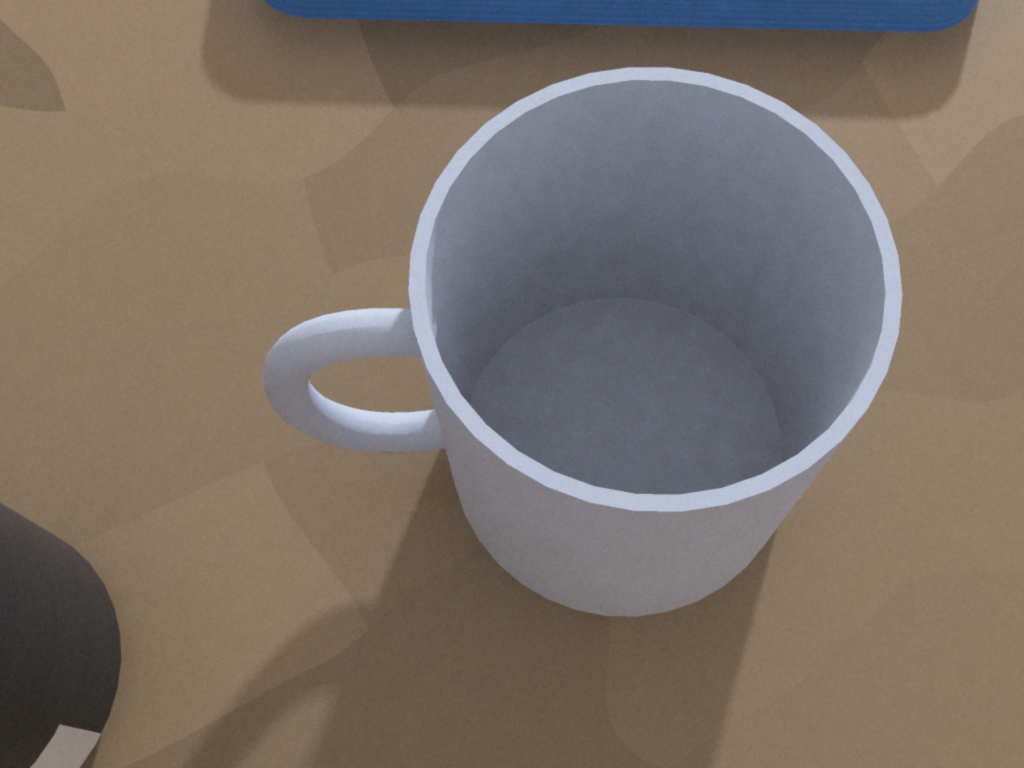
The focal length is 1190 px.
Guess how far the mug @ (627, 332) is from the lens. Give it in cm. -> 32.5 centimetres.
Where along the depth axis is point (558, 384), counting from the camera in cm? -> 32.0 centimetres.
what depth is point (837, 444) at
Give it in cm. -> 20.7 centimetres.
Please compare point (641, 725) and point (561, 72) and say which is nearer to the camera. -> Point (641, 725).
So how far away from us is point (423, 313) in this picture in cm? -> 21.7 centimetres.
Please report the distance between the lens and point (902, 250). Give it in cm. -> 33.6 centimetres.
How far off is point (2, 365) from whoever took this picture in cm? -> 33.1 centimetres.
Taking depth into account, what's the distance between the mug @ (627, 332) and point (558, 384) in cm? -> 2.4 centimetres.
